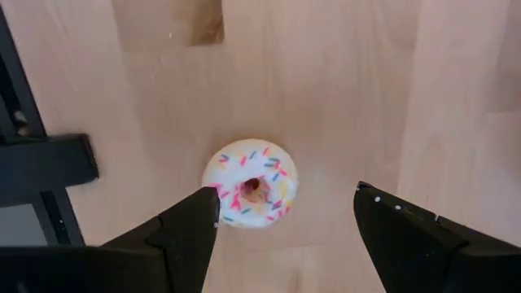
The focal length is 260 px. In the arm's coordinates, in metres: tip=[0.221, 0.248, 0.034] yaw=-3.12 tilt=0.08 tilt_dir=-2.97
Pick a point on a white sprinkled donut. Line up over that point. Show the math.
White sprinkled donut: at (250, 183)
Where the gripper would land: (282, 176)
Offset right in the image ≈ -0.015 m
Offset up in the image ≈ -0.007 m
Image right, in the arm's axes = (cos(yaw), sin(yaw)) = (cos(-3.12), sin(-3.12)) = (-1.000, -0.022)
Image up, in the arm's axes = (-sin(yaw), cos(yaw)) = (0.022, -1.000)
Move = offset right * image right + offset up * image up = -0.015 * (-1.000, -0.022) + (-0.007) * (0.022, -1.000) = (0.015, 0.007) m
Goal = tip + move = (0.221, 0.248) + (0.015, 0.007) = (0.236, 0.255) m
Length of the move = sqrt(0.015^2 + 0.007^2) = 0.017 m
Lined up before the move (within 0.02 m)? 0.017 < 0.02, so yes
